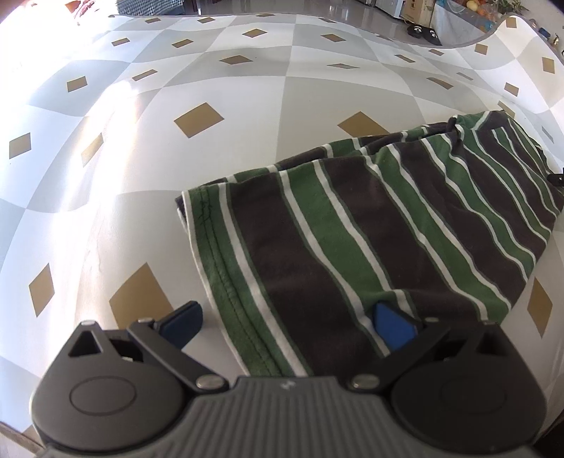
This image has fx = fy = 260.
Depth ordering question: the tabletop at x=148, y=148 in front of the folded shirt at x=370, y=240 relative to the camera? No
